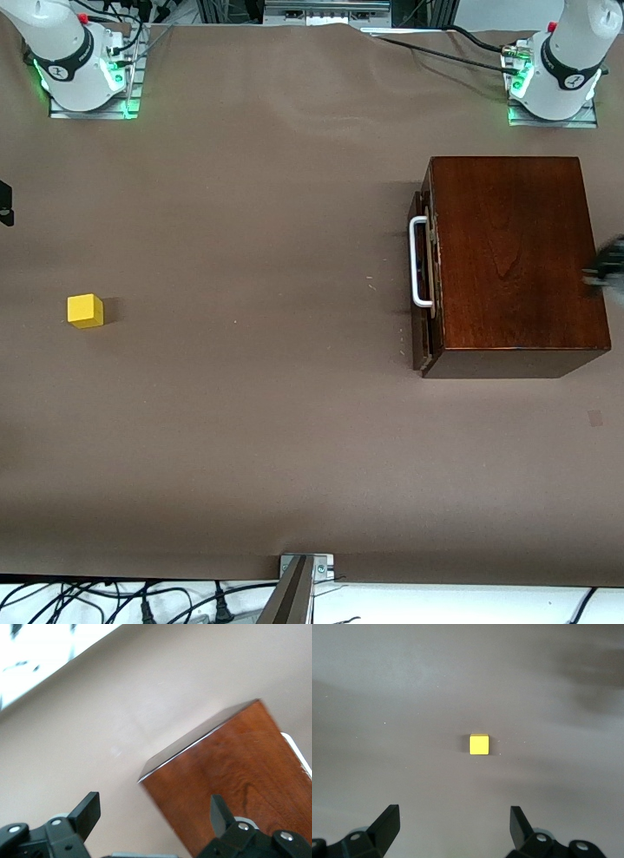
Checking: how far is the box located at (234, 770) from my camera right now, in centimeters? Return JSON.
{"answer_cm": 32.9}

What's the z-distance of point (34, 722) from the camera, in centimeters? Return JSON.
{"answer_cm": 54.0}

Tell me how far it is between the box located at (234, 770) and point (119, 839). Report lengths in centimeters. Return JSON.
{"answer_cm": 41.3}

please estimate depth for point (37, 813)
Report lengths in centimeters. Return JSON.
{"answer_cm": 55.8}

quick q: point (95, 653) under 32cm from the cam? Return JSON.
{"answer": false}

